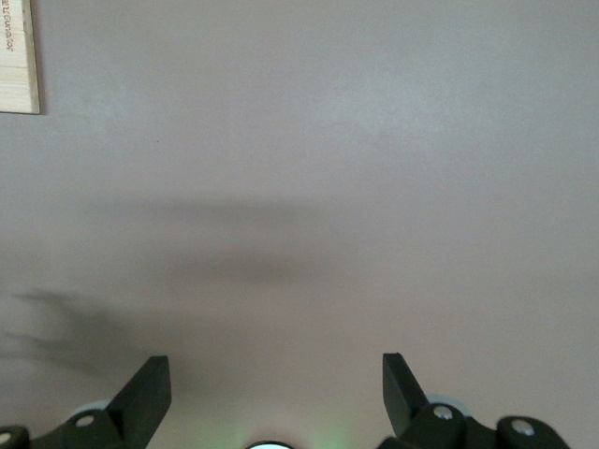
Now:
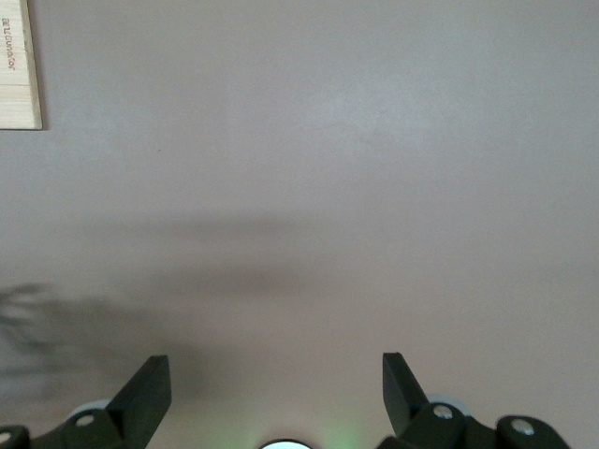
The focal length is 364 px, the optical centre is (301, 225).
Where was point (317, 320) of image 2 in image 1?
[311, 324]
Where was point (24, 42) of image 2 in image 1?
[23, 23]
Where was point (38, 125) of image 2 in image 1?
[36, 110]
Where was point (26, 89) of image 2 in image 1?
[24, 71]
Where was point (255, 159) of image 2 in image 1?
[256, 155]
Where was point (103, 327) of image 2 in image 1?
[95, 318]
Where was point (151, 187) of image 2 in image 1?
[147, 179]
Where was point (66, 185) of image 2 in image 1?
[63, 172]
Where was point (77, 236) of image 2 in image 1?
[72, 224]
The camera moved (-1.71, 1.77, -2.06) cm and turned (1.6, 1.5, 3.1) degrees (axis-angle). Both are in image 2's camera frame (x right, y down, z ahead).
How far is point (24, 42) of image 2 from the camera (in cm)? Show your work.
In image 1: (23, 23)
Lens distortion: small
Corrected for the turn = (23, 23) rotated by (-1.6, -1.5, -3.1) degrees = (1, 48)
Parallax in x = 1 − 24 = -23 px
Pixels from centre = 1 − 301 = -300 px
Depth = (focal length × move right − pixels from centre × move ahead) / parallax = (364 × (-1.71) − (-300) × (-2.06)) / (-23) = (-622.44 − 618) / (-23) = -1240.44 / (-23) = 53.9 cm
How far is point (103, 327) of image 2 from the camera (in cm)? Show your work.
In image 1: (95, 318)
Lens distortion: small
Corrected for the turn = (95, 318) rotated by (-1.6, -1.5, -3.1) degrees = (86, 342)
Parallax in x = 86 − 103 = -17 px
Pixels from centre = 86 − 301 = -215 px
Depth = (focal length × move right − pixels from centre × move ahead) / parallax = (364 × (-1.71) − (-215) × (-2.06)) / (-17) = (-622.44 − 442.9) / (-17) = -1065.34 / (-17) = 62.7 cm
